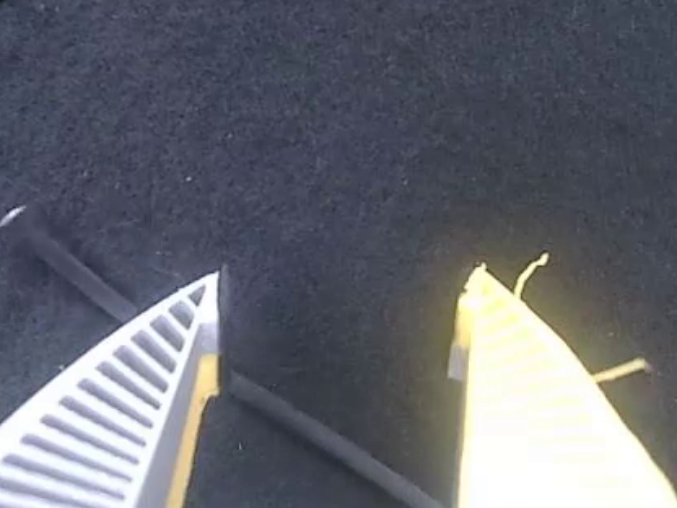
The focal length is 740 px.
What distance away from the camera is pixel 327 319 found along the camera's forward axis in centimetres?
17.2

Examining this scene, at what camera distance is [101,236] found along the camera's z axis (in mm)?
157

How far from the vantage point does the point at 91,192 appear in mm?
157

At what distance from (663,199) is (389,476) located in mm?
106

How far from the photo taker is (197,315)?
0.12 m

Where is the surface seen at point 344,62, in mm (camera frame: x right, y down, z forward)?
(1, -47, 179)

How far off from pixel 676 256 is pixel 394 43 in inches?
3.76

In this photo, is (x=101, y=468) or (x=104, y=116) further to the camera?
(x=104, y=116)

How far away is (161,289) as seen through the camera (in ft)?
0.53

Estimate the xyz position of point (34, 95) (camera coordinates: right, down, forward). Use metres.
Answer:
(-0.066, -0.034, 0.155)

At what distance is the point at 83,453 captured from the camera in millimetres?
88

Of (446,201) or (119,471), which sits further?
(446,201)

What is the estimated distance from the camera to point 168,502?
0.313 feet

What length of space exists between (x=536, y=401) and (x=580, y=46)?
0.13 m

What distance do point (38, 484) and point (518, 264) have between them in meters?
0.13

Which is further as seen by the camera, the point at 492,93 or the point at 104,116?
the point at 492,93

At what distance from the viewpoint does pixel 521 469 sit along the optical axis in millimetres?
87

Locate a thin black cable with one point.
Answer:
(319, 433)
